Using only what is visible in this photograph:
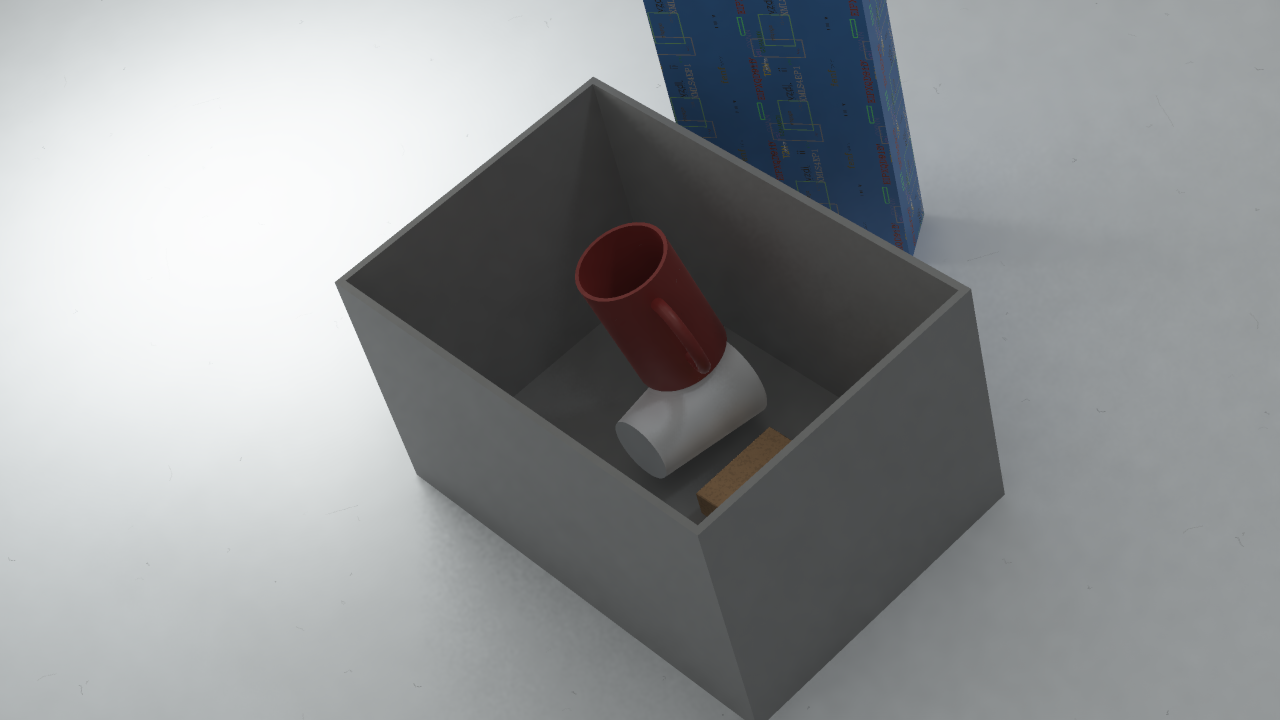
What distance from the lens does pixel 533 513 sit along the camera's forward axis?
6.002ft

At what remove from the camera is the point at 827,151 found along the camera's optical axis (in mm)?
1958

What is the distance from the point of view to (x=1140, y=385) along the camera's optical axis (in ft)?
6.226

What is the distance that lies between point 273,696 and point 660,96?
66.2 centimetres

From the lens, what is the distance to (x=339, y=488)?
6.550 ft

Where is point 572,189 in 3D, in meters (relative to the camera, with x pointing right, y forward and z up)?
(-0.052, 1.956, 0.131)

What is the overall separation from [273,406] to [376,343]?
252mm

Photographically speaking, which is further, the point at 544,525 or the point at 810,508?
the point at 544,525

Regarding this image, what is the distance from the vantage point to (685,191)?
1.917 m

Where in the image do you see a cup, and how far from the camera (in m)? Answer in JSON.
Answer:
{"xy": [691, 416], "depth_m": 1.881}

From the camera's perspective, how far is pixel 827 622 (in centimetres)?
176.3

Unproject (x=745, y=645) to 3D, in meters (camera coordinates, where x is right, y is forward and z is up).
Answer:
(0.071, 1.703, -0.191)

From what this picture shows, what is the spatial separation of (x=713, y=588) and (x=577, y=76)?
0.748 metres

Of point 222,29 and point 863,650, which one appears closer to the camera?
point 863,650

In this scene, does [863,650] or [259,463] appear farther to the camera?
[259,463]

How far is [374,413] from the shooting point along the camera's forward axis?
2043 millimetres

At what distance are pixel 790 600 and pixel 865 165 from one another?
40.1 centimetres

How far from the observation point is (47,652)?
194.6 centimetres
